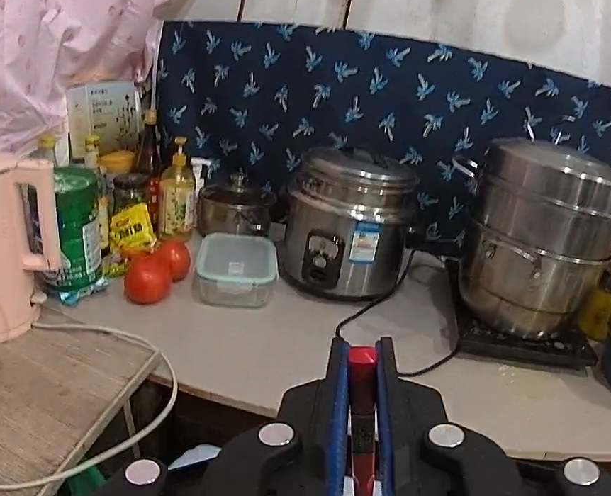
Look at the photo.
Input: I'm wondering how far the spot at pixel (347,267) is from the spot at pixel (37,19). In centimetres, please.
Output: They're about 75.6 centimetres apart.
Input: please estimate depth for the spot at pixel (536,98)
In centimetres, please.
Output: Somewhere near 85.4 centimetres.
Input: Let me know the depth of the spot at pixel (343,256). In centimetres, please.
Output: About 77.5 centimetres from the camera.
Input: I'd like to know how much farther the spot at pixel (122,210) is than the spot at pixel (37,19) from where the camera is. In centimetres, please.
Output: Close to 25.2 centimetres.
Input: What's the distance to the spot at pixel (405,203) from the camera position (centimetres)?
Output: It's 79.9 centimetres away.
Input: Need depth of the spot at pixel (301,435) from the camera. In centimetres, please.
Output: Maybe 8.5 centimetres.
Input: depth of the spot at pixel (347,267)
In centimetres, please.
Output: Estimated at 78.4 centimetres.
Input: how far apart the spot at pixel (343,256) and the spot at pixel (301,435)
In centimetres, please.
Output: Estimated: 69.4 centimetres.
